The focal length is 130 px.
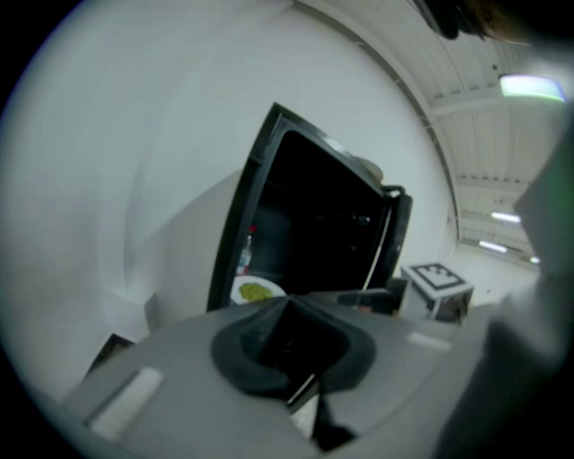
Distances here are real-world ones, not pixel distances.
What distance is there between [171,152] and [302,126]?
52.0 centimetres

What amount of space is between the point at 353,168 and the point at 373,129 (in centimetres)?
87.1

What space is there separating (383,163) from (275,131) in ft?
3.222

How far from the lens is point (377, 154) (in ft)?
2.493

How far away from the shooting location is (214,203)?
48.3 centimetres

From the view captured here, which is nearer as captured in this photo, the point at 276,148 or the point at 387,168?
the point at 276,148

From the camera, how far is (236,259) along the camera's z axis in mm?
188

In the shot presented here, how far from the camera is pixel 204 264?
1.645ft

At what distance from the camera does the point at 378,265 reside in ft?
1.031

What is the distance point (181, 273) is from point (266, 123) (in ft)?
2.033

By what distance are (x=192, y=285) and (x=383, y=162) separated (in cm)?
134.6

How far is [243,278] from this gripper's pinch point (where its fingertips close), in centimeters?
29.7

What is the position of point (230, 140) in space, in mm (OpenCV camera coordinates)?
(-232, -361, 460)

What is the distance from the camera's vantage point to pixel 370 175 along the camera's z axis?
11.12 inches

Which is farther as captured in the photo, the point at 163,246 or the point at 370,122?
the point at 370,122

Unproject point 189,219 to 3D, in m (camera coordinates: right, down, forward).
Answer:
(-0.385, -0.043, 0.458)

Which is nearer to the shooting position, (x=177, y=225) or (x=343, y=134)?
(x=177, y=225)

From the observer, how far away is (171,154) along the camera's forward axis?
1.252 feet

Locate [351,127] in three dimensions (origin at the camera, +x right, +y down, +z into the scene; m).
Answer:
(0.374, -0.616, 0.656)

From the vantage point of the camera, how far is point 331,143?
22.3 cm

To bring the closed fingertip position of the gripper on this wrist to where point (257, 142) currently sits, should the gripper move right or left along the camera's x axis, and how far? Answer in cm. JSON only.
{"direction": "left", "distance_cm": 5.3}

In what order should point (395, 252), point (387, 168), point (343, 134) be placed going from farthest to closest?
point (387, 168) > point (343, 134) > point (395, 252)

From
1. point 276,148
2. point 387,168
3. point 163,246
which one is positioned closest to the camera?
point 276,148

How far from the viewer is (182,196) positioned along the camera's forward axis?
0.434 metres

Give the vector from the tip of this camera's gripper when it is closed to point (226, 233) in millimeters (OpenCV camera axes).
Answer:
(-94, -49, 67)

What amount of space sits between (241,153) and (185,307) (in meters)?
0.733

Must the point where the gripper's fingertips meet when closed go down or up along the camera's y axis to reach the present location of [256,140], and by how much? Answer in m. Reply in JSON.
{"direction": "up", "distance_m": 0.184}
